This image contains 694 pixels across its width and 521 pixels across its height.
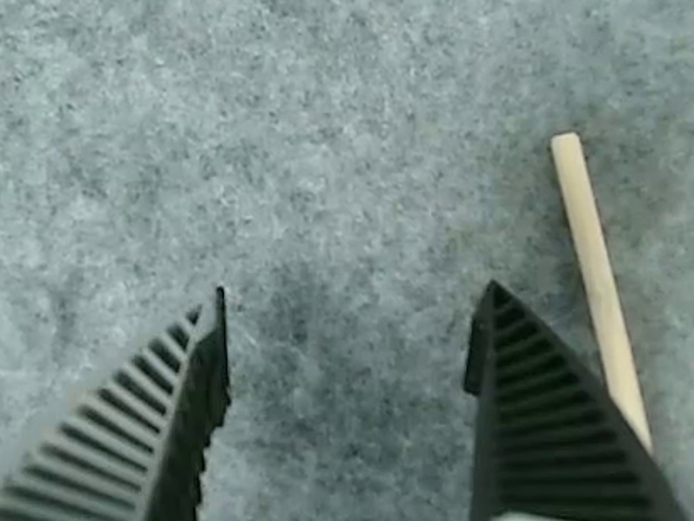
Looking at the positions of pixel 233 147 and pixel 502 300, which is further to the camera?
pixel 233 147

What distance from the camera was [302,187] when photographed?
15.5cm

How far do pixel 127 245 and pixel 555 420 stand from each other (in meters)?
0.089

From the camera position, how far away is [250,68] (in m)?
0.154

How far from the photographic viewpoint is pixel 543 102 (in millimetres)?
164

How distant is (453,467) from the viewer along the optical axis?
0.161m

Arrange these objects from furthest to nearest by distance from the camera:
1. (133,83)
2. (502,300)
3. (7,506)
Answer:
1. (133,83)
2. (502,300)
3. (7,506)

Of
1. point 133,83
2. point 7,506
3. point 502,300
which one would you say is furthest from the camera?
point 133,83

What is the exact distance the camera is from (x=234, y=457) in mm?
153

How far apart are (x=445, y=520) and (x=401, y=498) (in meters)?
0.010

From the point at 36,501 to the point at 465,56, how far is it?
0.393 ft

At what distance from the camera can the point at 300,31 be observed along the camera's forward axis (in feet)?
0.509

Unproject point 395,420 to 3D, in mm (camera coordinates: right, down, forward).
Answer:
(10, 33, 159)

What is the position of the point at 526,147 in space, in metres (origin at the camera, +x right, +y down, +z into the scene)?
(0.038, -0.024, 0.164)

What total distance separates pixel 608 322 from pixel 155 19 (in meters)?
0.113

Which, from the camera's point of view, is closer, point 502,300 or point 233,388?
point 502,300

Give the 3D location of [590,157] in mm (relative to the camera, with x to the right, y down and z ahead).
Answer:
(52, -22, 166)

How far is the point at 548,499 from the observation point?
88 mm

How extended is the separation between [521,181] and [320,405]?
0.063 m

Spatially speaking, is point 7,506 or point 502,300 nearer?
point 7,506

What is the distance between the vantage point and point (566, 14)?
0.165m

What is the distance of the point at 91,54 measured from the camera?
0.148m
